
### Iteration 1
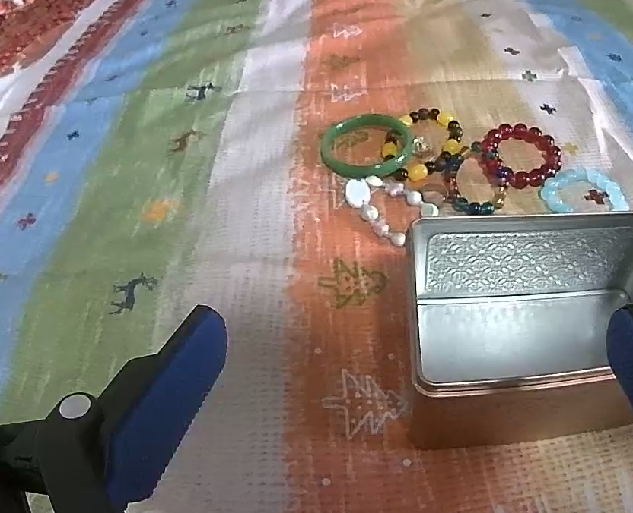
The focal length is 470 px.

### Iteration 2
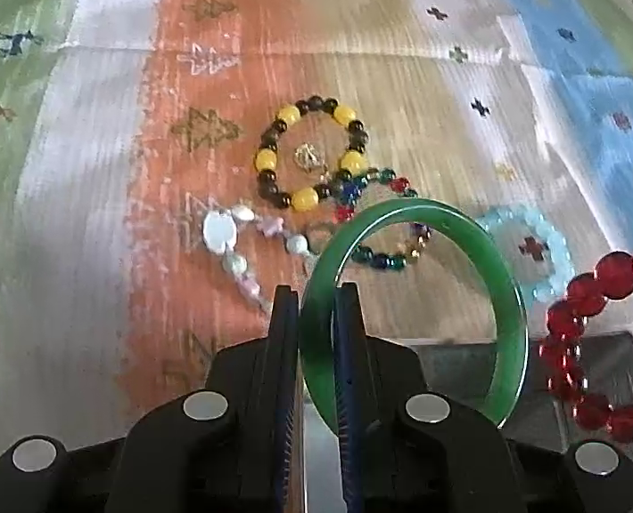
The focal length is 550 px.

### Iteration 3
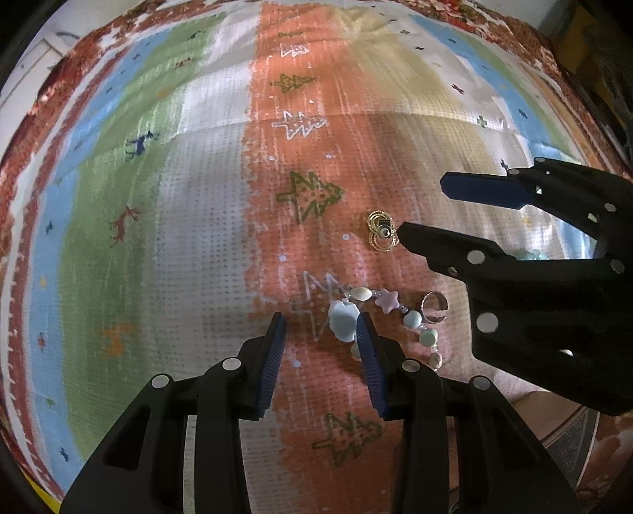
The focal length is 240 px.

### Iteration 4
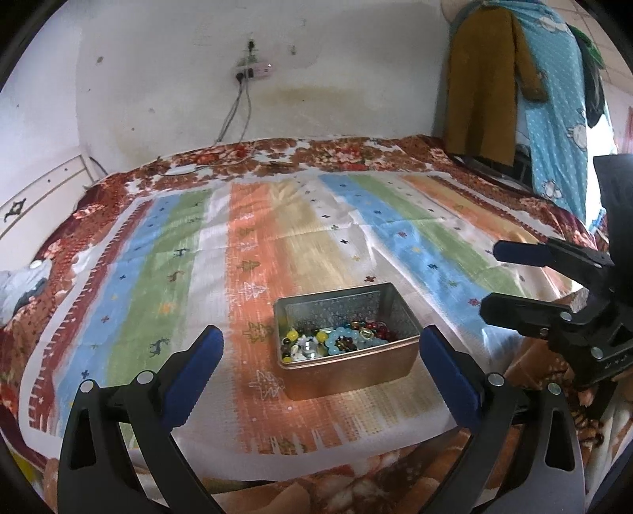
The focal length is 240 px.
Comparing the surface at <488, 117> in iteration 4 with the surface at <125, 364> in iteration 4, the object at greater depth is the surface at <488, 117> in iteration 4.
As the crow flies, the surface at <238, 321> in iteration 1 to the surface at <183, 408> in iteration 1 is 17.4 cm.
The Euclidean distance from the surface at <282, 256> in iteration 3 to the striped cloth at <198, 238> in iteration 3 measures 5.5 cm.
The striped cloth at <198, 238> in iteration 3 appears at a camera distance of 13.6 cm.
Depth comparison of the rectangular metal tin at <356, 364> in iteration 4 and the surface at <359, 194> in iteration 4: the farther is the surface at <359, 194> in iteration 4.
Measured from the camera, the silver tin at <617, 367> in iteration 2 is 20.1 cm away.
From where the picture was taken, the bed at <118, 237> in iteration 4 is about 49.4 cm away.
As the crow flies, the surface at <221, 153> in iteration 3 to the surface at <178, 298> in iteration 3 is 10.6 cm.
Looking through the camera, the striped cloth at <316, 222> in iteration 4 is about 55.7 cm away.
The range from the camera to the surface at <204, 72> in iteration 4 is 77.8 cm.
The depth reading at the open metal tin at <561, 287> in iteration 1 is 24.7 cm.
